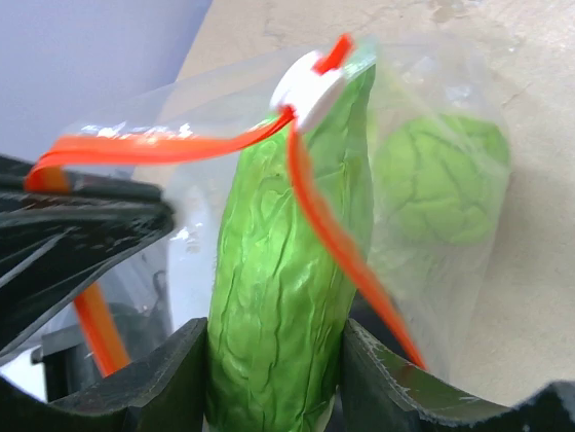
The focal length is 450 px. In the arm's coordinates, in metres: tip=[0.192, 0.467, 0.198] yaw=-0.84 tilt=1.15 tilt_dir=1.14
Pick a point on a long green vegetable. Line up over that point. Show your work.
Long green vegetable: at (283, 291)
Going straight down, the gripper lands at: (465, 331)
Offset right in the picture ~ 0.022 m, after correcting for the viewing angle (in raw pixels, the point is left of the landing spot)
Offset up in the picture ~ 0.010 m
Picture right, in the arm's axes = (cos(yaw), sin(yaw)) = (cos(-0.84), sin(-0.84)) = (0.667, -0.745)
Picture up, in the arm's axes = (-sin(yaw), cos(yaw)) = (0.745, 0.667)
Move = offset right * picture right + offset up * picture up = 0.022 * (0.667, -0.745) + 0.010 * (0.745, 0.667) = (0.022, -0.010) m
Target = tip + move = (0.192, 0.467) + (0.022, -0.010) = (0.214, 0.457) m
Distance to move = sqrt(0.022**2 + (-0.010)**2) = 0.024 m
Lined up before the move (within 0.02 m)? 0.024 >= 0.02, so no
